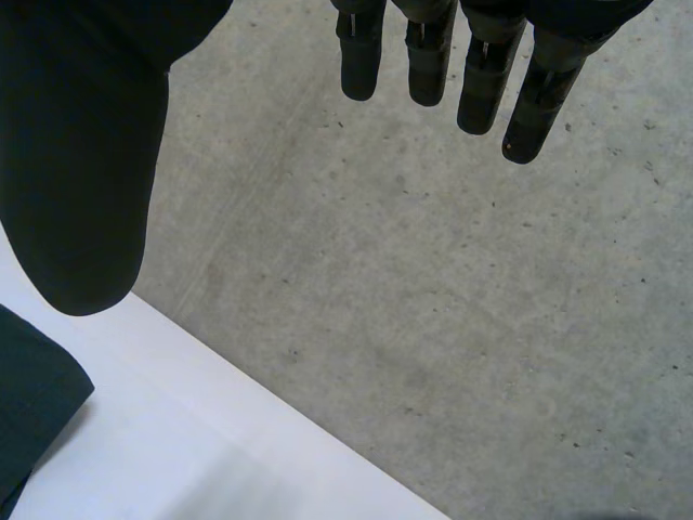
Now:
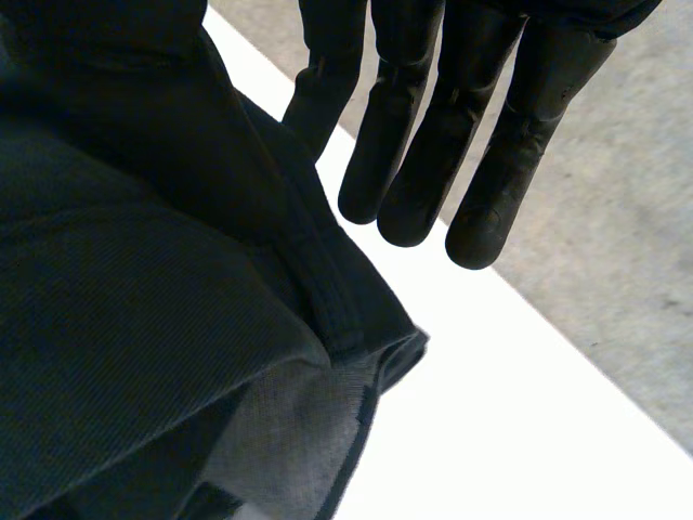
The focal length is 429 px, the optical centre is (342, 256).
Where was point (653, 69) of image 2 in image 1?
[362, 258]
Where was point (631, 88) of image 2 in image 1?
[353, 270]
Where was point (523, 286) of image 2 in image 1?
[315, 415]
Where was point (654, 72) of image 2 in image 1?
[363, 259]
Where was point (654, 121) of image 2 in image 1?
[371, 291]
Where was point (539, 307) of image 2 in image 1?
[330, 428]
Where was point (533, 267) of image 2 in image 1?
[319, 399]
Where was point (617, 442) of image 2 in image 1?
out of view
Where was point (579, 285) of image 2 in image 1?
[352, 407]
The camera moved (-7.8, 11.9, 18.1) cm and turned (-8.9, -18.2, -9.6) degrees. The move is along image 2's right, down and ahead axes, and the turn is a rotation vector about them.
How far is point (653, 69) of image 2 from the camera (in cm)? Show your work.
In image 1: (362, 258)
Lens distortion: small
Corrected for the turn = (362, 258) rotated by (8.9, 18.2, 9.6) degrees = (511, 204)
Disparity in x = 511 - 653 = -142 px
Pixels from centre = 511 - 342 = 169 px
Depth = (focal length × move right - pixels from centre × move ahead) / disparity = (429 × (-7.8) - 169 × 18.1) / (-142) = (-3346.2 - 3058.9) / (-142) = -6405.1 / (-142) = 45.1 cm
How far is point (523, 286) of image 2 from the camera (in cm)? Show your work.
In image 1: (315, 415)
Lens distortion: small
Corrected for the turn = (315, 415) rotated by (8.9, 18.2, 9.6) degrees = (431, 350)
Disparity in x = 431 - 523 = -92 px
Pixels from centre = 431 - 342 = 89 px
Depth = (focal length × move right - pixels from centre × move ahead) / disparity = (429 × (-7.8) - 89 × 18.1) / (-92) = (-3346.2 - 1610.9) / (-92) = -4957.1 / (-92) = 53.9 cm
